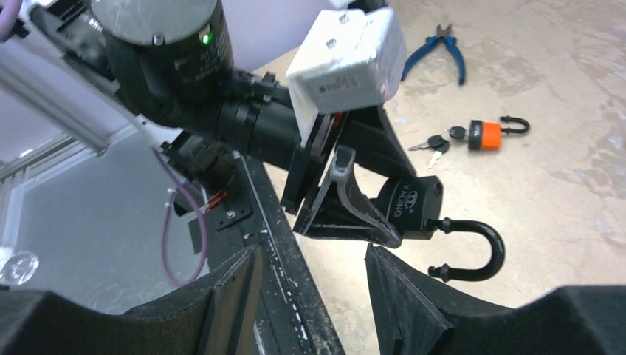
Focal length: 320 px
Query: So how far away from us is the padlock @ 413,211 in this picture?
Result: It's roughly 25.2 cm from the lens.
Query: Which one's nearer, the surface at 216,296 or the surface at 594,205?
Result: Going with the surface at 216,296.
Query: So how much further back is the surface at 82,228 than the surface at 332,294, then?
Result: 19.2 cm behind.
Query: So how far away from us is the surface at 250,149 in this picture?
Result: Roughly 22.0 cm from the viewpoint.
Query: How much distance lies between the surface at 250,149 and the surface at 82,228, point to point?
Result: Just about 61.0 cm.
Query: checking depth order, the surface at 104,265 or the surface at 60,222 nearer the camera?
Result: The nearer one is the surface at 104,265.
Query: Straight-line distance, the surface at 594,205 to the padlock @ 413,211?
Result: Best guess: 32.0 cm.
